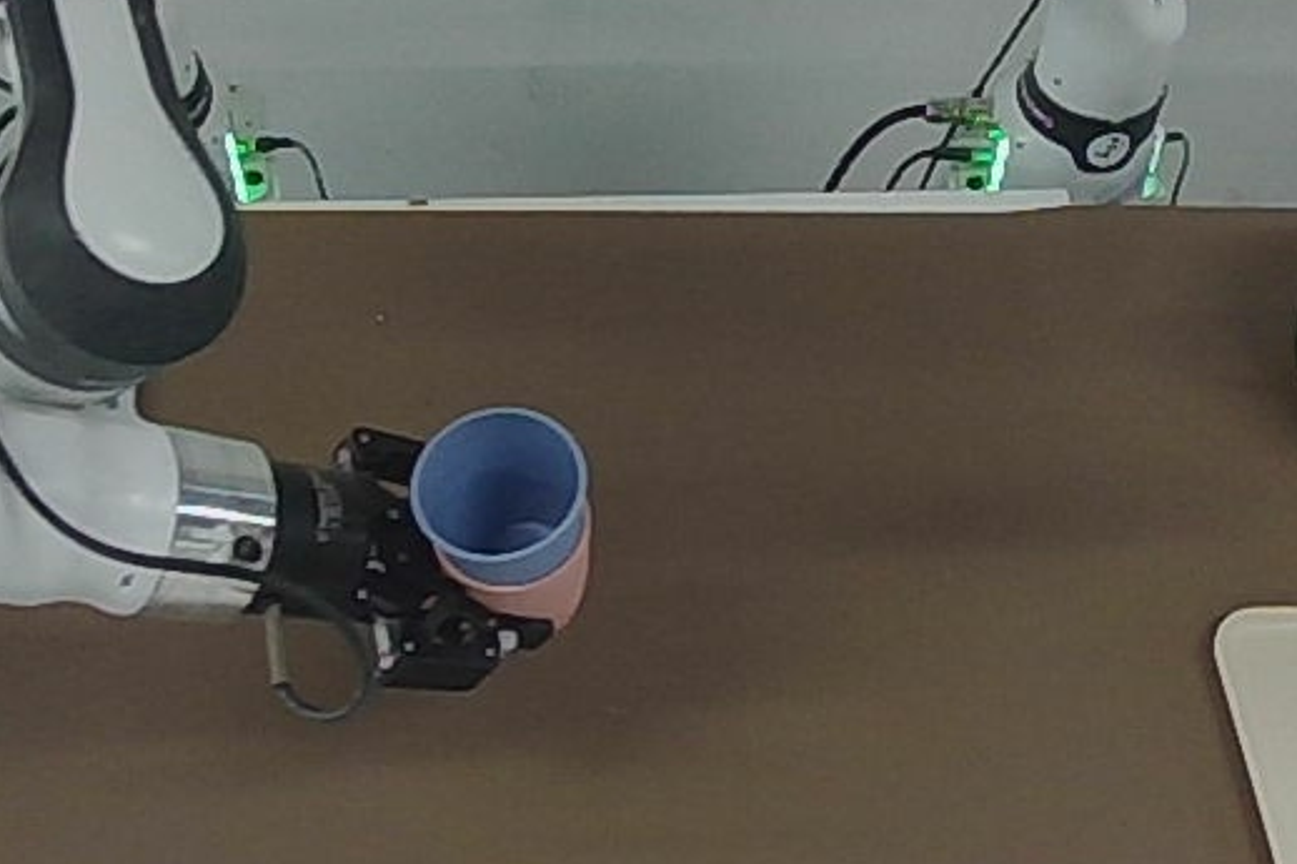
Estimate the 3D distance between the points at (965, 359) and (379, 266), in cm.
45.9
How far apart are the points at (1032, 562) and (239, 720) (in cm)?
53.9
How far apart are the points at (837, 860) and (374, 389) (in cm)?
48.2
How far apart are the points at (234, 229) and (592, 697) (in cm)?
45.6
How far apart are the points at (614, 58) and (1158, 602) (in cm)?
112.3
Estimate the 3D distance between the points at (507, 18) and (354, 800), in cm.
117.7
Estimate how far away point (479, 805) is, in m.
0.944
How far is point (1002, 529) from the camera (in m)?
1.072
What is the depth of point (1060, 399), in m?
1.139
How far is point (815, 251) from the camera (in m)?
1.224
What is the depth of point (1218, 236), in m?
1.237
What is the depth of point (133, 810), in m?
0.938
